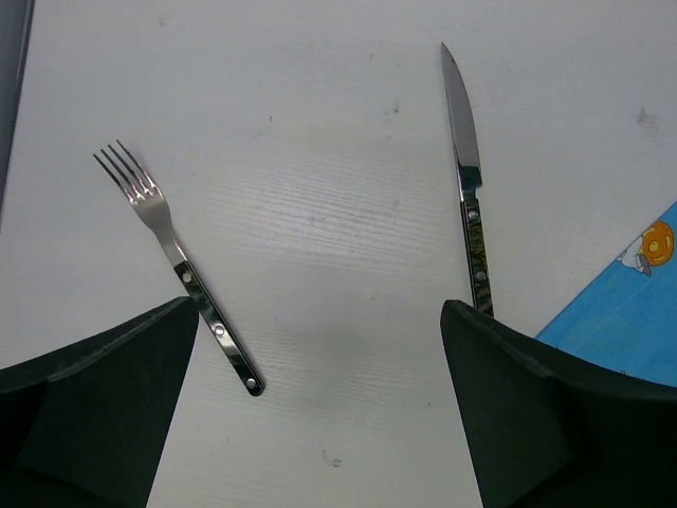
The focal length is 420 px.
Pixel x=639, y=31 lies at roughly 0.31 m from the camera.
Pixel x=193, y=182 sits 0.32 m from the camera.
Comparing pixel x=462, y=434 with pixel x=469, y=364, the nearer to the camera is pixel x=469, y=364.
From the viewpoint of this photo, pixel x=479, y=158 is 0.31 m away.
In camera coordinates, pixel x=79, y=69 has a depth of 0.32 m.
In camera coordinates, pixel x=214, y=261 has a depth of 0.32 m.
